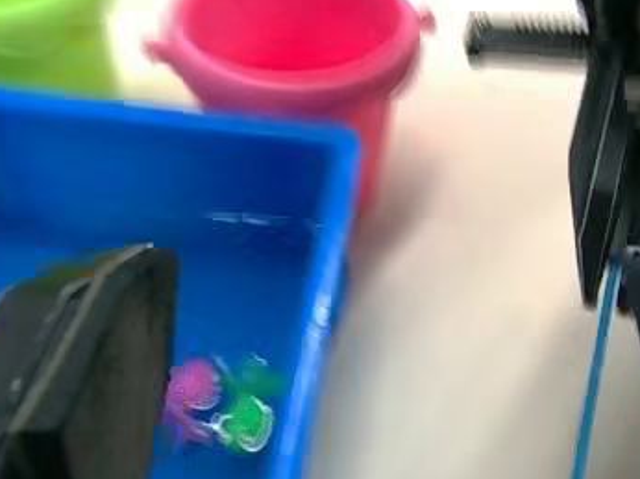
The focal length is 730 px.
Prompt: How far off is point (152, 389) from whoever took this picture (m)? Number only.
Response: 0.087

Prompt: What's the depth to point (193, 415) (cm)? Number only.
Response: 28.2

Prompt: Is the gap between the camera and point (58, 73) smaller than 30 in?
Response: yep

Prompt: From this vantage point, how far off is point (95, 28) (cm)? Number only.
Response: 37.5

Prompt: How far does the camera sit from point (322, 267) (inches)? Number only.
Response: 10.0

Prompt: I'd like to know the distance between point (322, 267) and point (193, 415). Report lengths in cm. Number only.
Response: 8.2

